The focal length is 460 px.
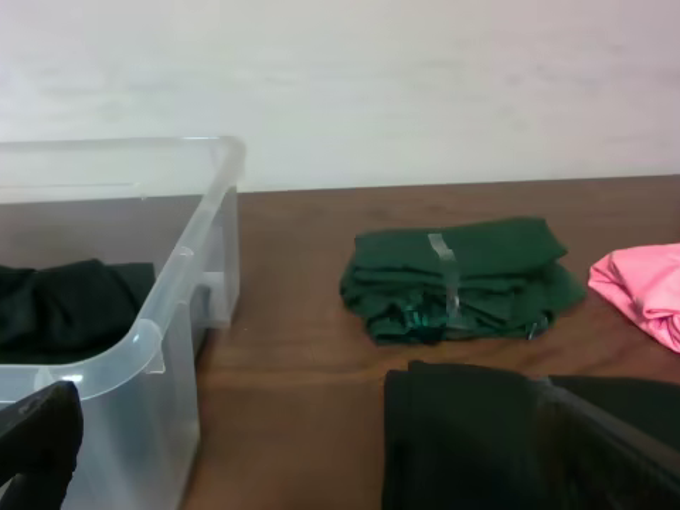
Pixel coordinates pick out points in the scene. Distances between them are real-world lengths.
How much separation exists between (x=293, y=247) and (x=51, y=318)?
251 mm

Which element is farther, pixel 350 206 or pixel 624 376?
pixel 350 206

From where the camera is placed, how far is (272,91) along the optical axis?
0.560 meters

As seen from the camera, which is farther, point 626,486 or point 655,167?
point 655,167

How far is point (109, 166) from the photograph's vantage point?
14.77 inches

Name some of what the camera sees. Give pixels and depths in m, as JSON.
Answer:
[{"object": "folded green garment", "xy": [459, 276], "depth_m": 0.355}]

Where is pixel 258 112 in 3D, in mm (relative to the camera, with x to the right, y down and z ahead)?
(-103, -179, 570)

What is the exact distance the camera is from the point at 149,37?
0.515 m

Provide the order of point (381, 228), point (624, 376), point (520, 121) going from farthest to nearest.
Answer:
1. point (520, 121)
2. point (381, 228)
3. point (624, 376)

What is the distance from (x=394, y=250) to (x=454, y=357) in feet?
0.317

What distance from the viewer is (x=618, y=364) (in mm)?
345

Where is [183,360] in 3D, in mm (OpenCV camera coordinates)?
(-90, 60, 257)

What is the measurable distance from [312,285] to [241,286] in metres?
0.067

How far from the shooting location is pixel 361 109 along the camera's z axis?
582 mm

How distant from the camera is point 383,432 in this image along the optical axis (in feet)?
0.954

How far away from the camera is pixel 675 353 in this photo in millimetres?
355

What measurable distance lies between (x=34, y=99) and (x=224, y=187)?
388 millimetres

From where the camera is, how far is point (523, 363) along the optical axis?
34.5 cm
